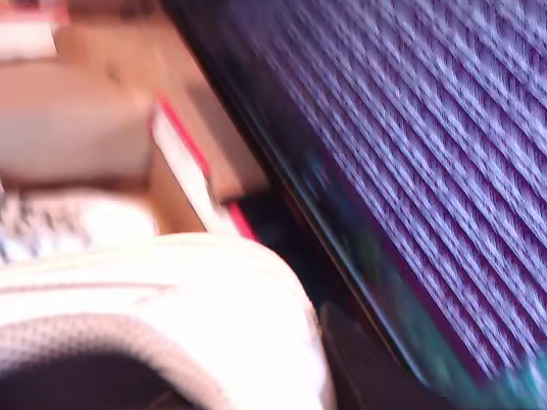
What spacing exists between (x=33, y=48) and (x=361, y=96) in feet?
1.282

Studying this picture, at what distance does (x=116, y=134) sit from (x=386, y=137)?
23.4 cm

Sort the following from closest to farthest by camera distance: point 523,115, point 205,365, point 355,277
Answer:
point 205,365, point 523,115, point 355,277

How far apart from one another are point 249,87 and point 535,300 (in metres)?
0.270

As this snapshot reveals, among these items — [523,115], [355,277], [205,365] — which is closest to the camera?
[205,365]

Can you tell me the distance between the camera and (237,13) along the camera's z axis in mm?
397

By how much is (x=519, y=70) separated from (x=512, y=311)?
132 mm

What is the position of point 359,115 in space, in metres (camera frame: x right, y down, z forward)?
(0.058, -0.060, 0.313)

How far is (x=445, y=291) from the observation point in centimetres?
28.8

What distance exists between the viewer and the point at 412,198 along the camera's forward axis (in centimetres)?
29.2

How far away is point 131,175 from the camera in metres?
0.445

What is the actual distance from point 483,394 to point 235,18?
1.240 ft

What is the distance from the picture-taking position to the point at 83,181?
0.428 m

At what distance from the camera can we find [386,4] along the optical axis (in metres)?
0.286

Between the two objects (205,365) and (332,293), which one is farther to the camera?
(332,293)

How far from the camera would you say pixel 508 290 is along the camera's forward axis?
0.847 feet

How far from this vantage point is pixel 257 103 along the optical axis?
394mm

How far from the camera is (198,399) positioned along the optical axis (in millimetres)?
75

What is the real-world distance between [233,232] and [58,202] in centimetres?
15.4

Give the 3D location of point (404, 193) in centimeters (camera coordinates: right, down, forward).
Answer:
(8.4, -0.8, 29.6)

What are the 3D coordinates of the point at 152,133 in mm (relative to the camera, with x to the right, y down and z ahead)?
(-106, -63, 415)

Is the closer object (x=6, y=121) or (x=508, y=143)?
(x=508, y=143)

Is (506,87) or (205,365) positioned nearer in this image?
(205,365)
